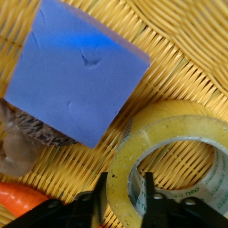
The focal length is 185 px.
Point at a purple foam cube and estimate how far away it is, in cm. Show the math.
Pixel: (74, 71)
Edges: (22, 51), (117, 113)
Apparent size = √((117 - 22)² + (113 - 51)²) = 113 px
Actual size ≈ 5.8 cm
Depth = focal length · actual size / apparent size = 185 · 5.8 / 113 = 9.5 cm
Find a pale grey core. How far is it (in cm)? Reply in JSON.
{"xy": [191, 156], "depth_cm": 17.2}
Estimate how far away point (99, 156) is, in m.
0.173
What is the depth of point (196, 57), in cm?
13.8
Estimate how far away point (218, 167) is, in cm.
16.1
